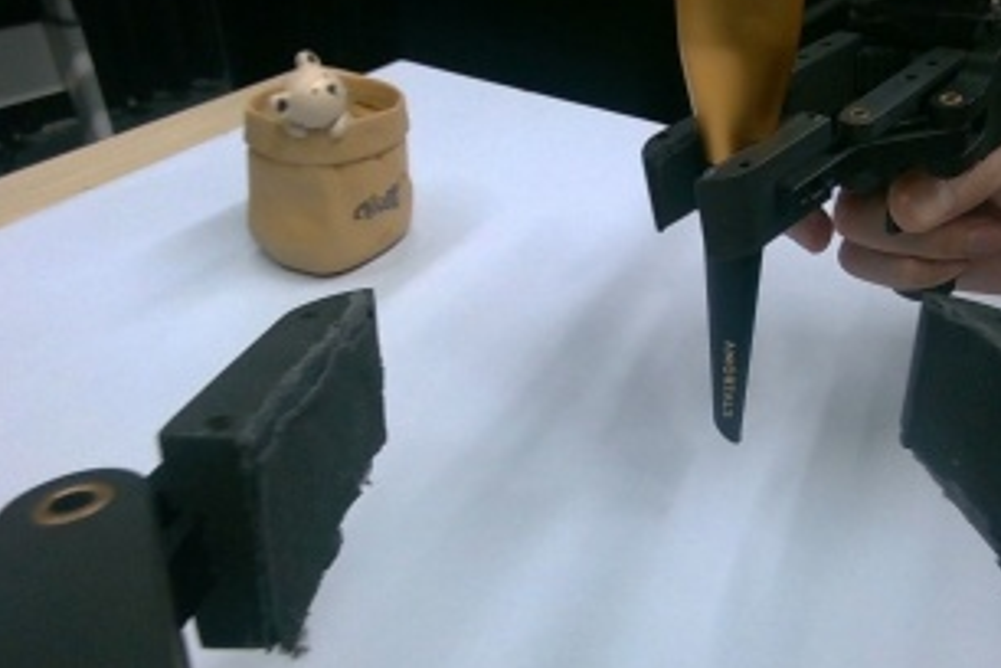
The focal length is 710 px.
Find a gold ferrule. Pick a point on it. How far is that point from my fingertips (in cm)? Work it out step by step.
Where the fingertips would meet: pixel (643, 335), depth ≈ 11.4 cm
Gold ferrule: pixel (737, 8), depth ≈ 17.2 cm
Forward = object depth - fingertip depth = 17.2 - 11.4 = 5.8 cm
Right of the fingertips ≈ 2.8 cm
Down from the fingertips ≈ -7.5 cm
Total distance = √(forward² + right² + down²) = √(5.8² + 2.8² + (-7.5)²) = 9.9 cm
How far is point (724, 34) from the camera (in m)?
0.175
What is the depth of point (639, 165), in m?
0.494
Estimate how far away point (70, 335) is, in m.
0.307
